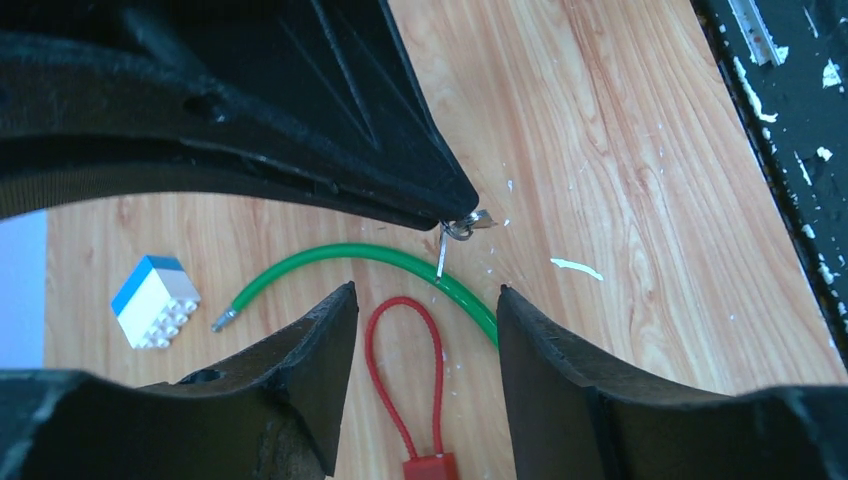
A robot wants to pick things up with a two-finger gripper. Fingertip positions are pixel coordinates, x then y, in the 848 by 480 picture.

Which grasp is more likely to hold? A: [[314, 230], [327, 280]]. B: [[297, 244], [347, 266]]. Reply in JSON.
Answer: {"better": "A", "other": "slips"}

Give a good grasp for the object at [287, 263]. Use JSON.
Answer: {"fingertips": [[345, 218], [350, 287]]}

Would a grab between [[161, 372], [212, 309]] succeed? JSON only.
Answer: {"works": false, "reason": "misses"}

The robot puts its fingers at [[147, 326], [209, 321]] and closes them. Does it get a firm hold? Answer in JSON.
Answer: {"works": false, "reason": "finger_hits_object"}

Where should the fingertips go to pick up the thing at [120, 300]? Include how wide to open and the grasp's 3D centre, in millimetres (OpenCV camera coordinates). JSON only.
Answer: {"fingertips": [[152, 356], [202, 291]], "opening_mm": 87, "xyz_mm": [-237, 75, 400]}

